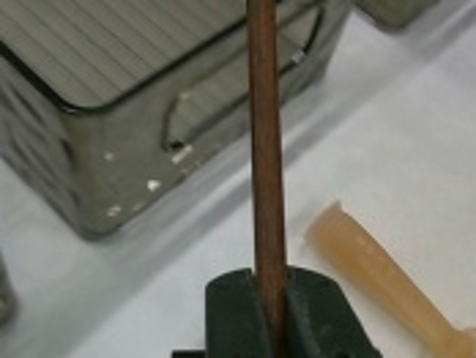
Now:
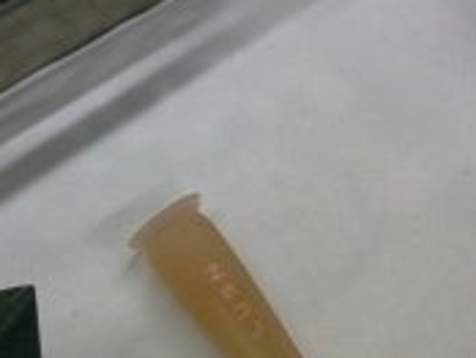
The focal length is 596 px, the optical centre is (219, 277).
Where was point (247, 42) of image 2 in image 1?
[343, 119]
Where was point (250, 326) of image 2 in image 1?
[383, 272]
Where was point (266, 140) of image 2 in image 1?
[366, 174]
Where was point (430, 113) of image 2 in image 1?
[464, 149]
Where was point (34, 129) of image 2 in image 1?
[231, 179]
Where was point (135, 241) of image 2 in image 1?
[304, 234]
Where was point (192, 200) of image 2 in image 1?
[337, 204]
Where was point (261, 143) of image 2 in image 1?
[363, 176]
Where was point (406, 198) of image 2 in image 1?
[458, 199]
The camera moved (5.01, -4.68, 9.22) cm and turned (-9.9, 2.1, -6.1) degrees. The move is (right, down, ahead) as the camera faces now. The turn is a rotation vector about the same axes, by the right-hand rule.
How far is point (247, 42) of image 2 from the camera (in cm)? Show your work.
Same point in image 1: (343, 119)
Lens distortion: small
Without the rotation = (343, 119) rotated by (9.9, -2.1, 6.1) degrees = (350, 18)
Shift in x = 350 - 247 = 103 px
Pixels from centre = 350 - 219 = 131 px
Depth = (focal length × move right - pixels from centre × move ahead) / shift = (596 × 5.01 - 131 × 9.22) / 103 = (2985.96 - 1207.82) / 103 = 1778.14 / 103 = 17.3 cm
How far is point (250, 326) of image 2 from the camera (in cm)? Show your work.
Same point in image 1: (383, 272)
Lens distortion: small
Without the rotation = (383, 272) rotated by (9.9, -2.1, 6.1) degrees = (367, 185)
Shift in y = 185 - 326 = -141 px
Pixels from centre = 185 - 277 = -92 px
Depth = (focal length × move down - pixels from centre × move ahead) / shift = (596 × (-4.68) - (-92) × 9.22) / (-141) = (-2789.28 - (-848.24)) / (-141) = -1941.04 / (-141) = 13.8 cm
